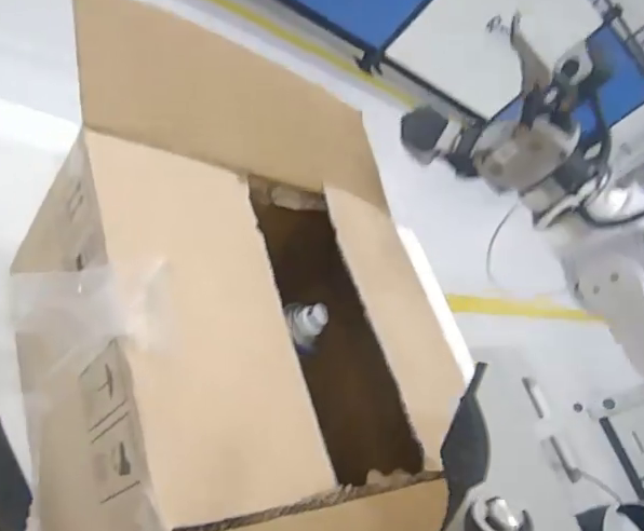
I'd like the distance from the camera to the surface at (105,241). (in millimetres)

248 millimetres.

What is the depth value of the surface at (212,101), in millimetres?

381 millimetres.

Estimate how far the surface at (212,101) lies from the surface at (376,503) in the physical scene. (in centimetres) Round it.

29 centimetres.

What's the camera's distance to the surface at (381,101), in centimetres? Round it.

311 centimetres.

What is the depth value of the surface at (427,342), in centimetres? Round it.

43 centimetres.

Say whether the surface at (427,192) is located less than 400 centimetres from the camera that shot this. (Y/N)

Y.

